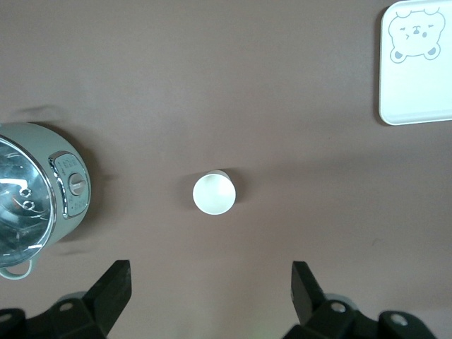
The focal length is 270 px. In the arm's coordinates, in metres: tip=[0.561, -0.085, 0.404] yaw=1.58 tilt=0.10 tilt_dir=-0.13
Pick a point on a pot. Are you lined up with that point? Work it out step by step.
Pot: pixel (68, 186)
Going straight down, the gripper lands at: (225, 166)
Offset right in the picture ~ -0.275 m
Offset up in the picture ~ -0.014 m
Picture right, in the arm's axes = (cos(yaw), sin(yaw)) = (cos(1.58), sin(1.58)) = (-0.009, 1.000)
Picture up, in the arm's axes = (-sin(yaw), cos(yaw)) = (-1.000, -0.009)
Move = offset right * picture right + offset up * picture up = -0.275 * (-0.009, 1.000) + (-0.014) * (-1.000, -0.009) = (0.016, -0.275) m
Goal = tip + move = (0.561, -0.085) + (0.016, -0.275) = (0.577, -0.360) m
Length of the move = sqrt(0.016**2 + (-0.275)**2) = 0.275 m
Lined up (within 0.02 m)? 0.275 >= 0.02, so no
